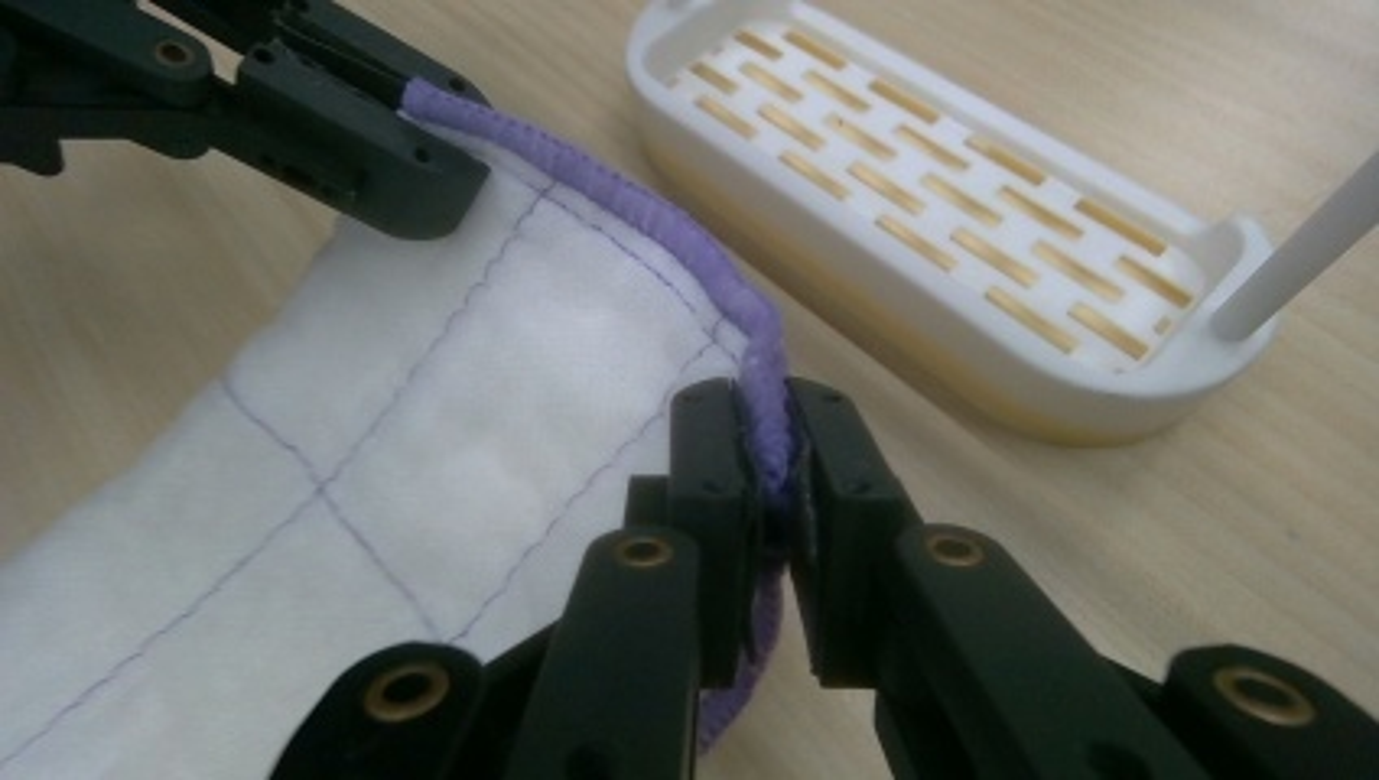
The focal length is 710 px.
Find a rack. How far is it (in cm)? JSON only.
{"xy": [944, 209], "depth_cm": 17.0}
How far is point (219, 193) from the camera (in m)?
0.209
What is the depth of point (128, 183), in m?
0.213
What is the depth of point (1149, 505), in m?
0.147
